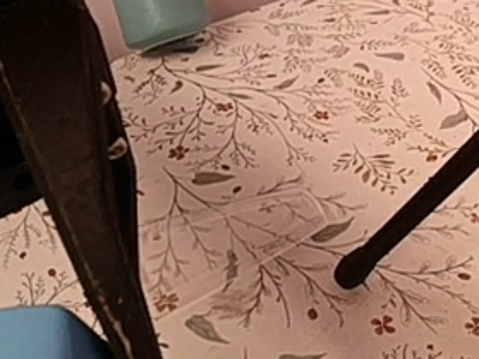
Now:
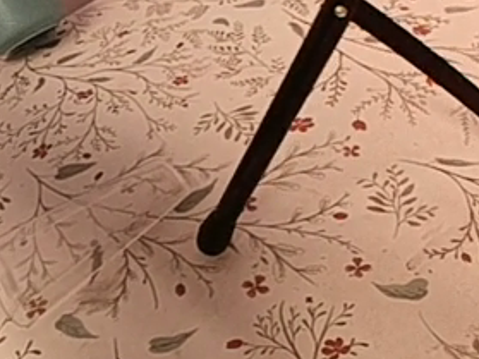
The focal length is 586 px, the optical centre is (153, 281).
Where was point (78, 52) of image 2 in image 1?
[217, 64]
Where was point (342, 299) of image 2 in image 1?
[459, 352]
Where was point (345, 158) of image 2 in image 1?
[472, 224]
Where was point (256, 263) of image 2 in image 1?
[385, 304]
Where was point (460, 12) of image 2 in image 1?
out of view
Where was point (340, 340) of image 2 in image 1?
out of view
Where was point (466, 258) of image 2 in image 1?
out of view
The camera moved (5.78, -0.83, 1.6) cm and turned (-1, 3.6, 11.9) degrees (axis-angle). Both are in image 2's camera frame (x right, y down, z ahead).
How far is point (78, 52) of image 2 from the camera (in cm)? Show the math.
Match in image 1: (217, 64)
Lens distortion: too large to triangulate
Depth ≈ 56.1 cm
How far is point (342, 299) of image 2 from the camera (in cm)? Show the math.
Match in image 1: (459, 352)
Lens distortion: too large to triangulate
Depth ≈ 28.1 cm
